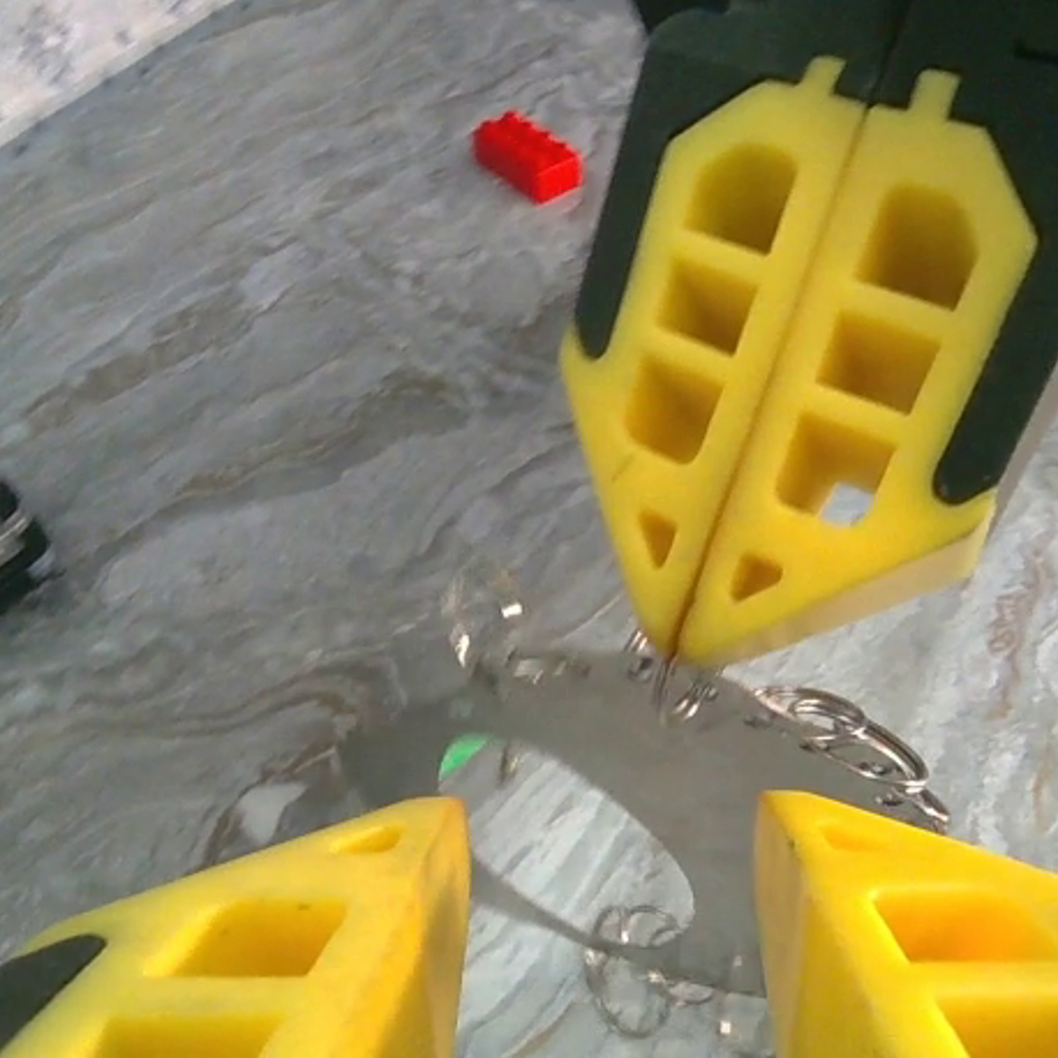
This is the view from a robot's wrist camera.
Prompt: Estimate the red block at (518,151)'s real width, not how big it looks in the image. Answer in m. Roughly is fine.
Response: 0.03 m

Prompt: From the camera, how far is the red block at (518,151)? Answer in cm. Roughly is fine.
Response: 50 cm

